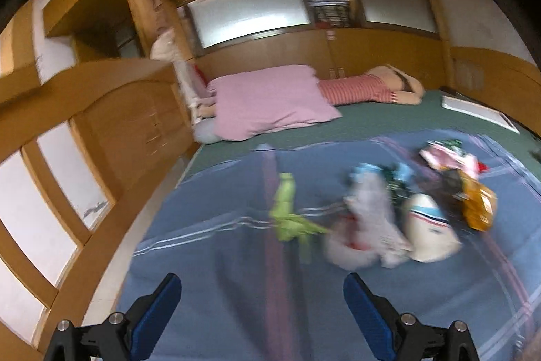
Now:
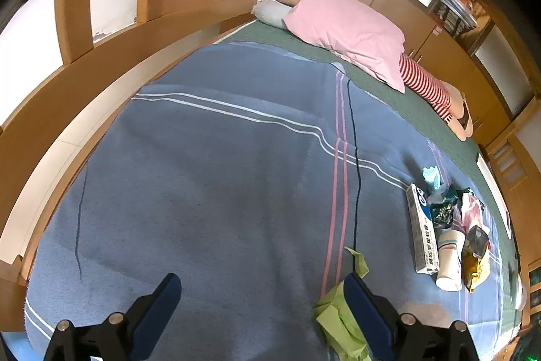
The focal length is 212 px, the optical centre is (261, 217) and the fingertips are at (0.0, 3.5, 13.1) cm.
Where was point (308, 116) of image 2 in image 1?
[239, 211]
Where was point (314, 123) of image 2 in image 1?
[244, 214]
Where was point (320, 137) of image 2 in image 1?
[249, 222]
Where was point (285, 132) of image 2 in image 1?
[226, 234]
